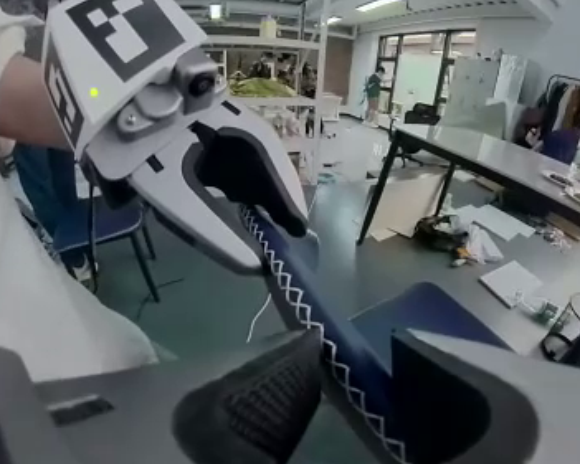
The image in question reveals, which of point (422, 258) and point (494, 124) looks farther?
point (494, 124)

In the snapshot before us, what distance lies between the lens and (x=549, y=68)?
1.812 metres

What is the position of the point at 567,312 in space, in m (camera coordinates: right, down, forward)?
(1.216, 0.422, 0.673)

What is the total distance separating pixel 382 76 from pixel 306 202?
5.250m

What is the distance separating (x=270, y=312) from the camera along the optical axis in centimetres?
113.9

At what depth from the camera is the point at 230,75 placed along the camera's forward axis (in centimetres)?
622.8

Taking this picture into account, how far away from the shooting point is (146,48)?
0.398ft

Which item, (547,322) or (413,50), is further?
(413,50)

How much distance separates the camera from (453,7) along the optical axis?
290.6 cm

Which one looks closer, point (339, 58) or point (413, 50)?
point (413, 50)

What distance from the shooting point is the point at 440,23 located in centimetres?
344.7

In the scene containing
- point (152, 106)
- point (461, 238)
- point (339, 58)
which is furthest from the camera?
point (339, 58)

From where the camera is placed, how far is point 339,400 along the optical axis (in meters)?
0.103

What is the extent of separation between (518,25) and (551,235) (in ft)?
11.632

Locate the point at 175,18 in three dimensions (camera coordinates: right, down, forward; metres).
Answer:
(-0.082, -0.133, 0.129)

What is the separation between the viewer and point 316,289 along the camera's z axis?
134mm

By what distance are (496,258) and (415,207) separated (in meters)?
0.647

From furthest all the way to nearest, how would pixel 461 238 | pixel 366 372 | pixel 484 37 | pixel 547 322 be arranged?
pixel 484 37
pixel 461 238
pixel 547 322
pixel 366 372

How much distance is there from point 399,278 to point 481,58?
3955 millimetres

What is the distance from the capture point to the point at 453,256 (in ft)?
4.329

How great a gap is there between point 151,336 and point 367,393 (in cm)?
120.9

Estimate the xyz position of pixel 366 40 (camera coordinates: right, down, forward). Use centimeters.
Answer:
(172.2, -495.5, 513.5)

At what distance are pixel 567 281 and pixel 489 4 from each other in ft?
15.024
